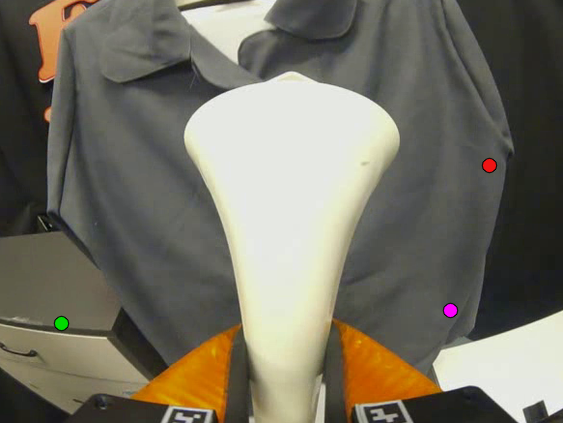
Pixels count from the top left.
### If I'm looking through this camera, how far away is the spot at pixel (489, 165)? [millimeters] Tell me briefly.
240mm or so.

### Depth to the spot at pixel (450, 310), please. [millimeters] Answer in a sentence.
The depth is 319mm.

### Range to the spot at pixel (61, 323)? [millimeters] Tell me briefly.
Somewhere near 323mm.

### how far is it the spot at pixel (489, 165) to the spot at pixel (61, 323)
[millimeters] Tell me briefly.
approx 538mm

